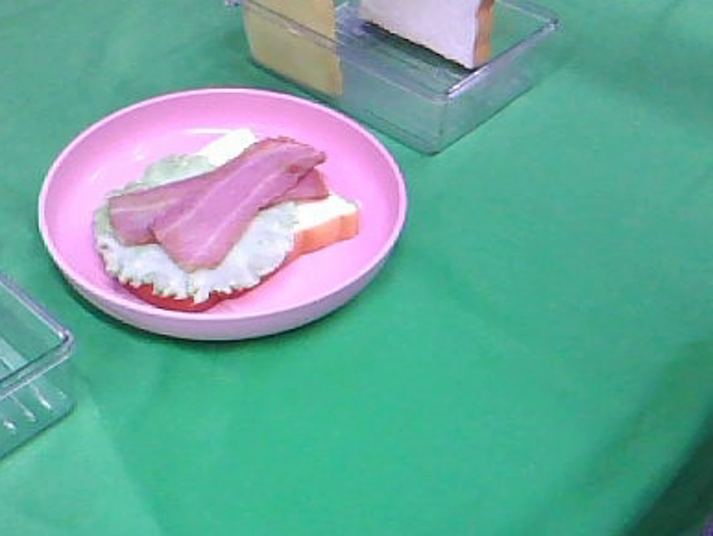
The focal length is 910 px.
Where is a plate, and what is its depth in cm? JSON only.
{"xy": [113, 150], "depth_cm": 57.1}
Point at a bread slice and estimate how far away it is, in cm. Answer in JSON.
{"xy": [451, 21], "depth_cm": 65.1}
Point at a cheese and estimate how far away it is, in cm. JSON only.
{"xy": [281, 48], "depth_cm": 64.4}
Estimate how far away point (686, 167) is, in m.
0.592
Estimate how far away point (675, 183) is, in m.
0.581
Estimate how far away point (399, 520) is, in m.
0.420
